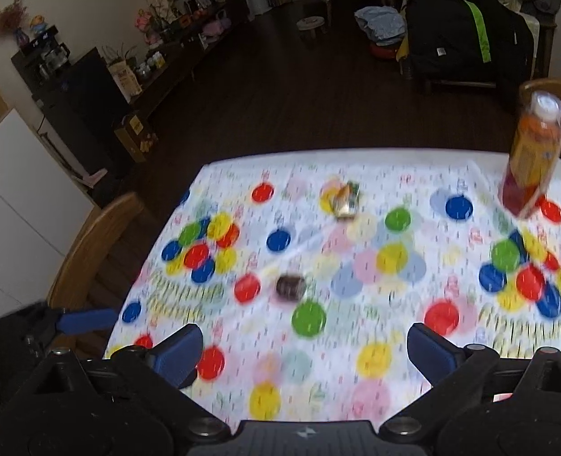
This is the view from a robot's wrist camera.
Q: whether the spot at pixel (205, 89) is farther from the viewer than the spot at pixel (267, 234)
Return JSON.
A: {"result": true}
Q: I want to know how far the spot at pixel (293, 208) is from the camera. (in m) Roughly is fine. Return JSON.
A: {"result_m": 0.53}
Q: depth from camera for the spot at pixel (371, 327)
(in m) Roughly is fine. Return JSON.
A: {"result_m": 0.38}
